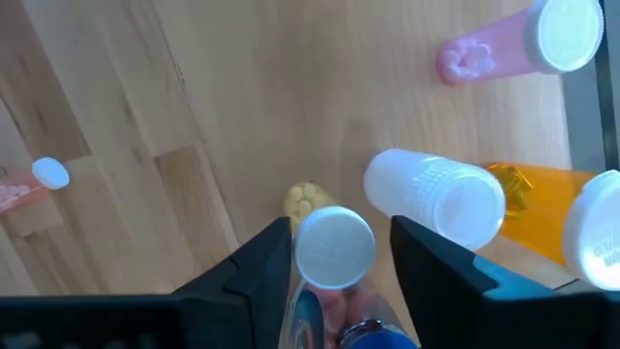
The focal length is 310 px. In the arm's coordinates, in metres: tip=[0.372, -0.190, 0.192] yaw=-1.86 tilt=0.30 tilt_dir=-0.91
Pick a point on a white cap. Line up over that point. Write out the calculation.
White cap: pixel (334, 238)
Going straight down, the gripper lands at: (346, 228)
Error right in the image ≈ -0.008 m
Error up in the image ≈ 0.002 m
Image right, in the arm's axes = (cos(yaw), sin(yaw)) = (cos(-1.86), sin(-1.86)) = (-0.285, -0.958)
Image up, in the arm's axes = (-sin(yaw), cos(yaw)) = (0.958, -0.285)
Move = error right × image right + error up × image up = -0.008 × (-0.285, -0.958) + 0.002 × (0.958, -0.285) = (0.004, 0.007) m
Target = tip + move = (0.372, -0.190) + (0.004, 0.007) = (0.376, -0.183) m
Length of the move = √(0.004² + 0.007²) = 0.008 m
Lined up before moving (within 0.02 m)? 0.008 < 0.02, so yes
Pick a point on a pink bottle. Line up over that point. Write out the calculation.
Pink bottle: pixel (26, 187)
Going straight down, the gripper lands at: (346, 228)
Error right in the image ≈ -0.224 m
Error up in the image ≈ -0.010 m (as if seen from straight overhead; perspective puts the point's pixel above the landing spot)
Image right, in the arm's axes = (cos(yaw), sin(yaw)) = (cos(-1.86), sin(-1.86)) = (-0.285, -0.958)
Image up, in the arm's axes = (-sin(yaw), cos(yaw)) = (0.958, -0.285)
Move = error right × image right + error up × image up = -0.224 × (-0.285, -0.958) + (-0.010) × (0.958, -0.285) = (0.054, 0.217) m
Target = tip + move = (0.372, -0.190) + (0.054, 0.217) = (0.426, 0.027) m
Length of the move = √(0.054² + 0.217²) = 0.224 m
Lined up before moving (within 0.02 m)? 0.224 ≥ 0.02, so no
